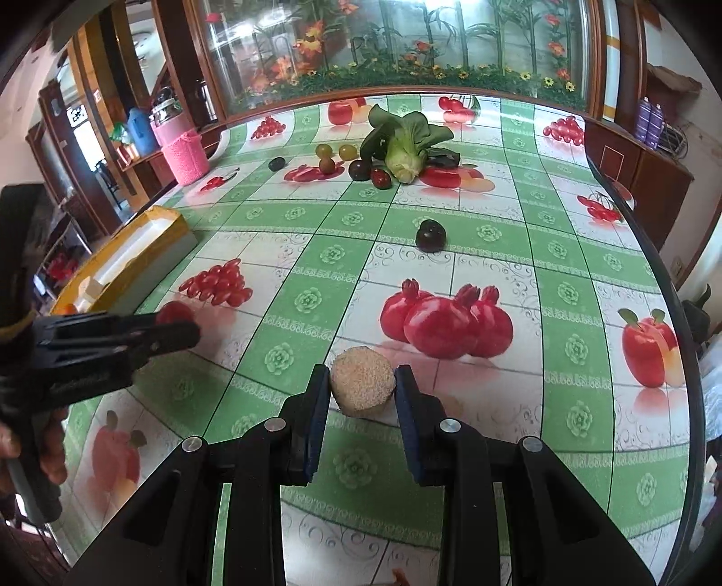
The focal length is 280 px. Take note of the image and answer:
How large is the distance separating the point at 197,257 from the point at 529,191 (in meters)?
0.38

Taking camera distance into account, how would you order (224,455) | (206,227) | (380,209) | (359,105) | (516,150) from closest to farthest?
(224,455), (380,209), (206,227), (516,150), (359,105)

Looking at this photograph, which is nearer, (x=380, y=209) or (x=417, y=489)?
(x=417, y=489)

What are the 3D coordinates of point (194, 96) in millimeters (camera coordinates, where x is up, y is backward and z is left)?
(1159, -1037, 931)

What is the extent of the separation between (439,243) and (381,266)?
48mm

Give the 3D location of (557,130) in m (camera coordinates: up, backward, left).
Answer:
(0.275, -0.298, -0.320)

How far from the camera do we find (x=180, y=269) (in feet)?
0.83

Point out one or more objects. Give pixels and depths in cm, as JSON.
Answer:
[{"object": "tray", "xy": [136, 265], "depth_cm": 21.2}, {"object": "dark plum", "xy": [430, 235], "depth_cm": 20.1}, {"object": "tomato", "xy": [173, 312], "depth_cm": 15.7}]

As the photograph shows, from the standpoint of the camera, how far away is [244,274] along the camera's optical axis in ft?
0.75

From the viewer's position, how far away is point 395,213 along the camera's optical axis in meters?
0.25

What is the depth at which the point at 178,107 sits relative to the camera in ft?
1.12

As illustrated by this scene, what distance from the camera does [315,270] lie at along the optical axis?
0.22m

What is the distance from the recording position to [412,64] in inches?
32.08

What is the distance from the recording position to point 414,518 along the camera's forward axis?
4.01 inches

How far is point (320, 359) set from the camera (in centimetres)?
16.7

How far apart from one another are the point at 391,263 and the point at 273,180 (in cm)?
24.5

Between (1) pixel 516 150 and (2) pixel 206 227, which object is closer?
(2) pixel 206 227

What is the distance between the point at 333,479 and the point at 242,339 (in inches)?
4.52
